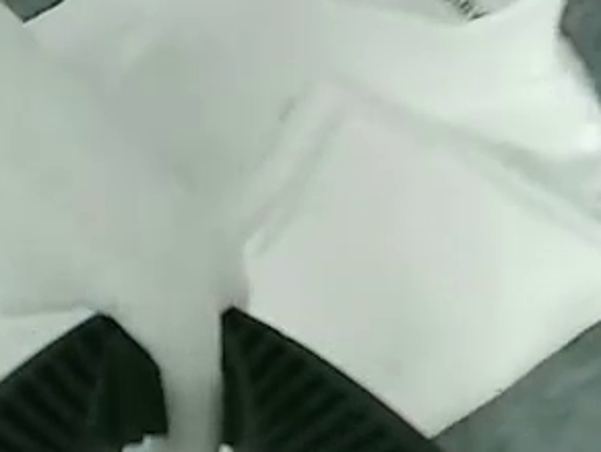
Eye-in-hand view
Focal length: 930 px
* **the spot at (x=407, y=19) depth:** 205 mm
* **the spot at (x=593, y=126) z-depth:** 215 mm
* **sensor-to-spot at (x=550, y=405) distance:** 240 mm
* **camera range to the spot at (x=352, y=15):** 206 mm
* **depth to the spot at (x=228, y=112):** 212 mm
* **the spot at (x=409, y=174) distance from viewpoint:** 217 mm
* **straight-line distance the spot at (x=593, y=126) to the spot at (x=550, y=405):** 71 mm
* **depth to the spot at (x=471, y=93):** 212 mm
